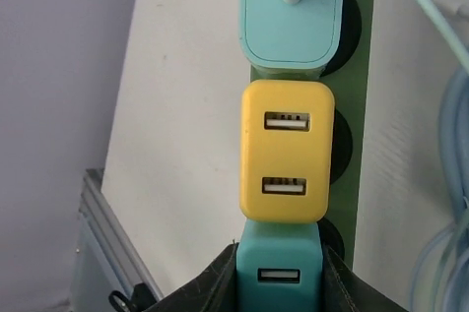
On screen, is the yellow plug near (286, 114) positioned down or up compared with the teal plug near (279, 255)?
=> up
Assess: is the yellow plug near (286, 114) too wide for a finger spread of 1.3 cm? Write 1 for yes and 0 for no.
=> 1
